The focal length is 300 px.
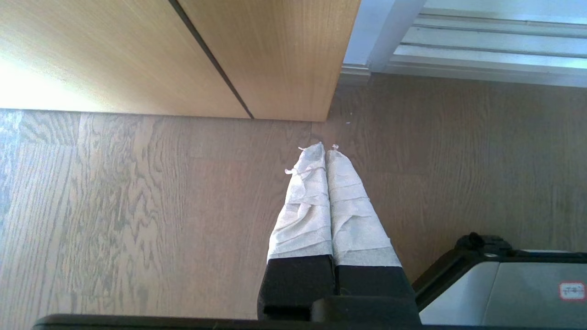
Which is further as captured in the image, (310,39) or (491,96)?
(491,96)

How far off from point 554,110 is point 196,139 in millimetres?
820

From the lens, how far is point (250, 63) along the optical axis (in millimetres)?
383

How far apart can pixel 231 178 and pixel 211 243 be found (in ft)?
0.49

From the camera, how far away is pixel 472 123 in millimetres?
680

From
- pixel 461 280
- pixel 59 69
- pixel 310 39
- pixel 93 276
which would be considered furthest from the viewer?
pixel 93 276

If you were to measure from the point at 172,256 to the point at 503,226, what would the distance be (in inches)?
29.21

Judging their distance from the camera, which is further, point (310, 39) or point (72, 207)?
point (72, 207)

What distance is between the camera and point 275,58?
36.4 cm

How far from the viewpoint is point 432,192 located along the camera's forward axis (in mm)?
671

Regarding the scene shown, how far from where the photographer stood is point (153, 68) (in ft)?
1.34

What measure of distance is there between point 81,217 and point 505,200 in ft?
3.16

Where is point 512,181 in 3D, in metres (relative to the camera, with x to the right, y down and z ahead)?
(0.492, 0.028, 0.668)

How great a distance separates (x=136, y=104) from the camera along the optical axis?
0.59m

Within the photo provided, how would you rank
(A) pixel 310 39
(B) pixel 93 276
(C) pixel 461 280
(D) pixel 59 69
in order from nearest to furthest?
(A) pixel 310 39 → (D) pixel 59 69 → (C) pixel 461 280 → (B) pixel 93 276

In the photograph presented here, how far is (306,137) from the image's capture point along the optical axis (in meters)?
0.69

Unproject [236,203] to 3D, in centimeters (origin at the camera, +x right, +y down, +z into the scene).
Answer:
(-13.0, 7.8, 67.5)

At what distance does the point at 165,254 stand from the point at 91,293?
19.1 cm

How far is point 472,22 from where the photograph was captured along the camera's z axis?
621mm

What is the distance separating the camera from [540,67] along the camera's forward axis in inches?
24.41

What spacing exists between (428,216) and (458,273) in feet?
0.63

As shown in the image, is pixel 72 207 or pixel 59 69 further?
pixel 72 207

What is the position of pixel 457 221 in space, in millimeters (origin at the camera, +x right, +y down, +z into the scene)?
(365, 117, 664)
